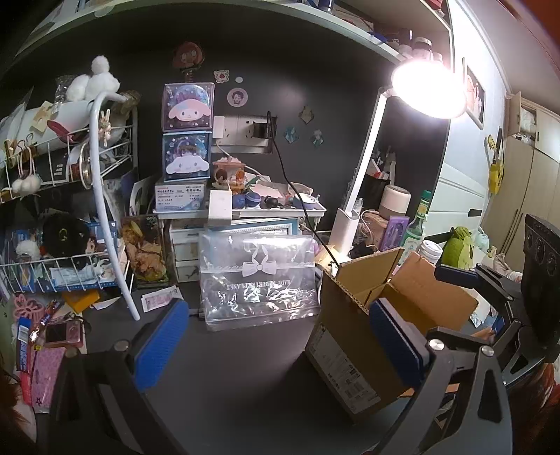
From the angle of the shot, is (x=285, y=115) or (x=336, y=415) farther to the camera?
(x=285, y=115)

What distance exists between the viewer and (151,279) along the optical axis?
380 mm

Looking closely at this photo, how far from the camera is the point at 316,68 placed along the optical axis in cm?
43.0

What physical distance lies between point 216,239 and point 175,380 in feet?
0.799

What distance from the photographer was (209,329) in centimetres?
32.7

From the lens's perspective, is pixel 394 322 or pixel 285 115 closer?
pixel 394 322

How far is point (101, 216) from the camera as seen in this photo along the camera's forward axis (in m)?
0.209

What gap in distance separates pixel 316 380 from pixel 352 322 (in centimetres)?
15.5

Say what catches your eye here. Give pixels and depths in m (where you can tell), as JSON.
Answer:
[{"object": "lit desk lamp", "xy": [429, 88], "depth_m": 0.249}, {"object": "clear bow-printed pouch", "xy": [259, 280]}, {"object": "white wire rack", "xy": [70, 217]}]

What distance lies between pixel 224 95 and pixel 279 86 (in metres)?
0.136

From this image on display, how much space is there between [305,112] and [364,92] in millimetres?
224

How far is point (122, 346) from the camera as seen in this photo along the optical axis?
0.057 metres

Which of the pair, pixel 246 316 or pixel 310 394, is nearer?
pixel 310 394

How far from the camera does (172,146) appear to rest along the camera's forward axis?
30.2 cm

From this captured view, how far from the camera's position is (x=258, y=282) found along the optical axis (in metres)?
0.379

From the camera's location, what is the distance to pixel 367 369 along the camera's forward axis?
0.181 m

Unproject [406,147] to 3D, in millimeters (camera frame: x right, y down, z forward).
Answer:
(414, -288, 558)

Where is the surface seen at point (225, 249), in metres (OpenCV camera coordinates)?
(-0.092, 0.022, 0.366)
